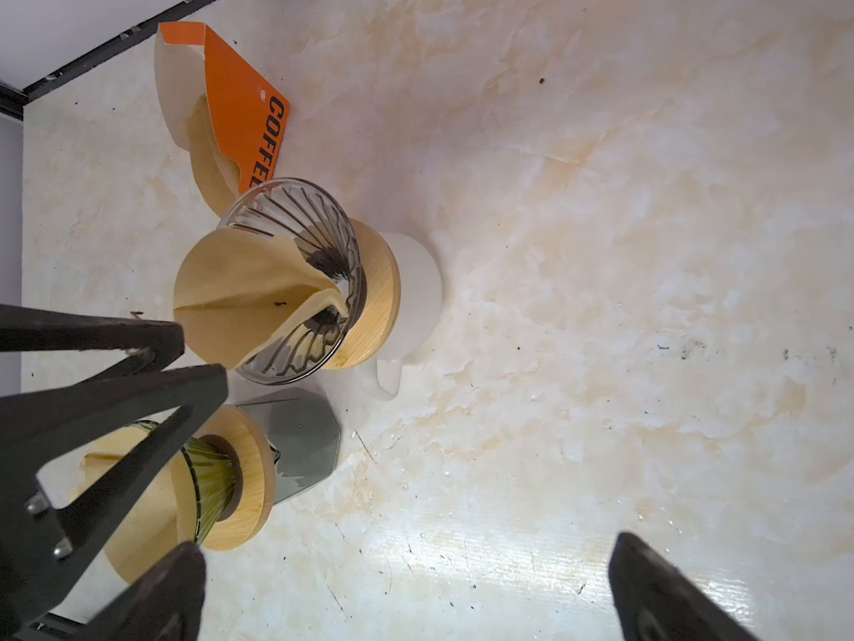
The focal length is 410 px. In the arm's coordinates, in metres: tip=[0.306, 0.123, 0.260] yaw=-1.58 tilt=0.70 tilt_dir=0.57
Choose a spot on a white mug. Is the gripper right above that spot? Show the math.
White mug: pixel (424, 316)
Spot straight below the gripper: (536, 424)
Offset right in the picture ≈ -0.089 m
Offset up in the picture ≈ 0.083 m
Picture right, in the arm's axes = (cos(yaw), sin(yaw)) = (cos(-1.58), sin(-1.58)) = (-0.009, -1.000)
Picture up, in the arm's axes = (-sin(yaw), cos(yaw)) = (1.000, -0.009)
Move = offset right × picture right + offset up × picture up = -0.089 × (-0.009, -1.000) + 0.083 × (1.000, -0.009) = (0.084, 0.088) m
Target = tip + move = (0.306, 0.123) + (0.084, 0.088) = (0.390, 0.211) m
Distance to move = √(0.084² + 0.088²) = 0.122 m
Lined up (within 0.02 m)? 0.122 ≥ 0.02, so no
